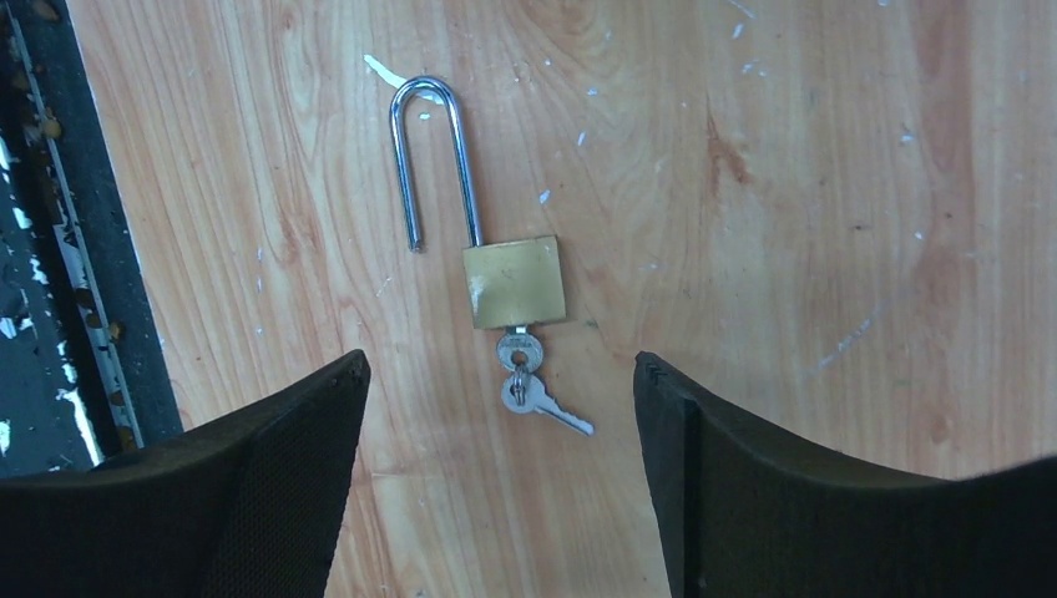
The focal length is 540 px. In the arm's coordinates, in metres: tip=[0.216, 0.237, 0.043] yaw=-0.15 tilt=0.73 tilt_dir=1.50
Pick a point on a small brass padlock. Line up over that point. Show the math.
Small brass padlock: pixel (515, 289)
Spot straight below the gripper: (511, 344)
Offset right in the picture ≈ 0.001 m
Offset up in the picture ≈ 0.018 m
Picture right, in the arm's axes = (cos(yaw), sin(yaw)) = (cos(-0.15), sin(-0.15)) = (0.989, -0.149)
Picture up, in the arm's axes = (-sin(yaw), cos(yaw)) = (0.149, 0.989)
Move = offset right × picture right + offset up × picture up = 0.001 × (0.989, -0.149) + 0.018 × (0.149, 0.989) = (0.004, 0.018) m
Target = tip + move = (0.216, 0.237) + (0.004, 0.018) = (0.220, 0.255) m
Length of the move = √(0.004² + 0.018²) = 0.018 m
Lined up to begin with (within 0.02 m)? 0.018 < 0.02, so yes
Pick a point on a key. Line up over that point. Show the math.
Key: pixel (541, 404)
Spot straight below the gripper: (511, 344)
Offset right in the picture ≈ 0.010 m
Offset up in the picture ≈ -0.021 m
Picture right, in the arm's axes = (cos(yaw), sin(yaw)) = (cos(-0.15), sin(-0.15)) = (0.989, -0.149)
Picture up, in the arm's axes = (-sin(yaw), cos(yaw)) = (0.149, 0.989)
Move = offset right × picture right + offset up × picture up = 0.010 × (0.989, -0.149) + (-0.021) × (0.149, 0.989) = (0.007, -0.022) m
Target = tip + move = (0.216, 0.237) + (0.007, -0.022) = (0.223, 0.215) m
Length of the move = √(0.007² + (-0.022)²) = 0.023 m
Lined up to begin with (within 0.02 m)? 0.023 ≥ 0.02, so no
